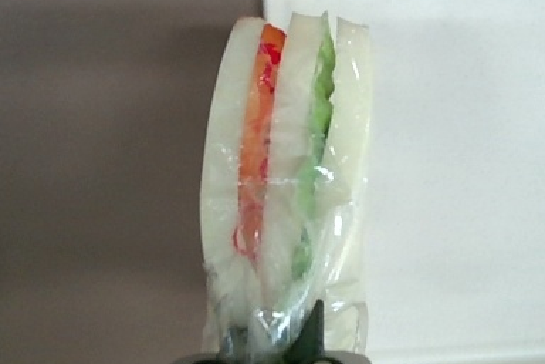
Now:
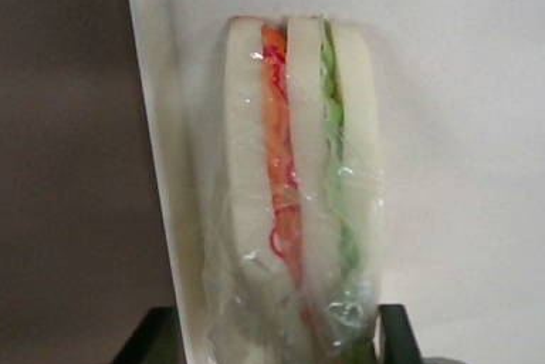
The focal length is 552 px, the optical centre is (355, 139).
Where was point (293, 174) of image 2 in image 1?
moved
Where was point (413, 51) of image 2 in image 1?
[459, 59]
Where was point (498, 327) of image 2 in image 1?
[513, 274]
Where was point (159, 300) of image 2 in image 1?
hidden
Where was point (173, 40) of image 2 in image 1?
hidden
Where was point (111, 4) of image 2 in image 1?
hidden
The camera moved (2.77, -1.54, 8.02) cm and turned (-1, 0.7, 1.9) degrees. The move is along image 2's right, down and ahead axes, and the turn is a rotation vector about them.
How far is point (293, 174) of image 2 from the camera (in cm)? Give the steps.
Same point in image 1: it moved, so can't triangulate
Estimated depth: about 15.7 cm
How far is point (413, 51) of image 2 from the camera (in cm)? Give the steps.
Same point in image 1: (459, 59)
Lens distortion: small
Corrected for the turn = (459, 59) rotated by (1, -0.7, -1.9) degrees = (449, 46)
Parallax in x = 449 - 413 = 36 px
Pixels from centre = 449 - 355 = 94 px
Depth = (focal length * move right - pixels from centre * move ahead) / parallax = (552 * 2.77 - 94 * 8.02) / 36 = (1529.04 - 753.88) / 36 = 775.16 / 36 = 21.5 cm
